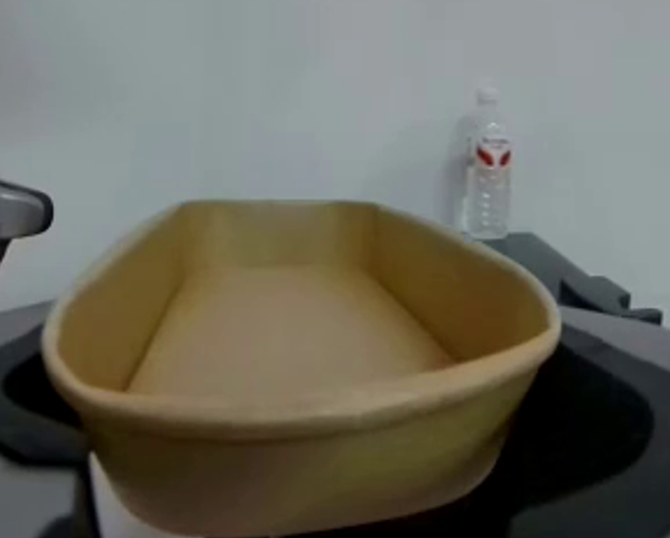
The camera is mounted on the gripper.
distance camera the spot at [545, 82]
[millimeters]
470
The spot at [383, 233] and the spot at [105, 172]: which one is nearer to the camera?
spot at [383, 233]
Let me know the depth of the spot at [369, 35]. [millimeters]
553
